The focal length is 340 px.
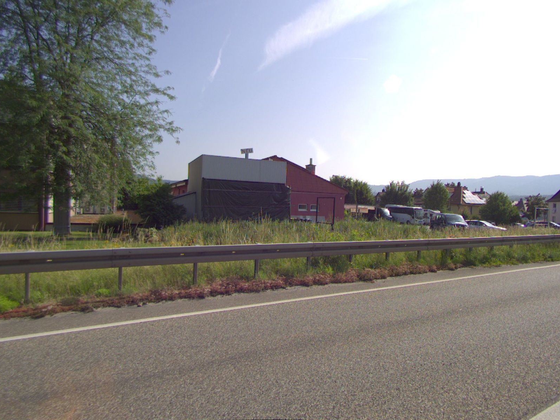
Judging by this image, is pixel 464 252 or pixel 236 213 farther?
pixel 236 213

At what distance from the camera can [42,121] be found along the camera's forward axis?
15.9 meters

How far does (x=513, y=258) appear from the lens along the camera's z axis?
11.8m

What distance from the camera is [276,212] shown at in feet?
81.4

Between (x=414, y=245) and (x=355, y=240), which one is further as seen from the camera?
(x=414, y=245)

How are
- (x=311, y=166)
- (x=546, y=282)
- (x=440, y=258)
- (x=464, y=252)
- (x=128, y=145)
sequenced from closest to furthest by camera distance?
(x=546, y=282) → (x=440, y=258) → (x=464, y=252) → (x=128, y=145) → (x=311, y=166)

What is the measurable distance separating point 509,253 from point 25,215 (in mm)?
29649

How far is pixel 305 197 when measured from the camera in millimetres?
32568

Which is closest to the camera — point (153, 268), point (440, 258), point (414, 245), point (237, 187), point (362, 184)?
point (153, 268)

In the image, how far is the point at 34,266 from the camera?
4932 mm

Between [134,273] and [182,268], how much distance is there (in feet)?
2.90

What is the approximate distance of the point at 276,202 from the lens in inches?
972

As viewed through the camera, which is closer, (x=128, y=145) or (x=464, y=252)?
(x=464, y=252)

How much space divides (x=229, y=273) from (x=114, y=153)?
1641 cm

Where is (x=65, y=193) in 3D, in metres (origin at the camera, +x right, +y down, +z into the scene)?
(-12.27, -0.89, 19.49)

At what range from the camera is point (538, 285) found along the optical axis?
765 cm

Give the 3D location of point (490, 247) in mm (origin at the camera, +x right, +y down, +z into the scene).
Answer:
(7205, 1242, 11981)

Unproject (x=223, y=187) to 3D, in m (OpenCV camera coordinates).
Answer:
(-3.79, -1.48, 23.13)

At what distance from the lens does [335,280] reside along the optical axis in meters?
7.62

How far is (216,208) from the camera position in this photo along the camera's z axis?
23.0 m

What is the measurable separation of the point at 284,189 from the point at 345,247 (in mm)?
17010

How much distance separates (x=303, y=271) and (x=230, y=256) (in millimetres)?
1921

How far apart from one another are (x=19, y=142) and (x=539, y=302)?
63.3ft
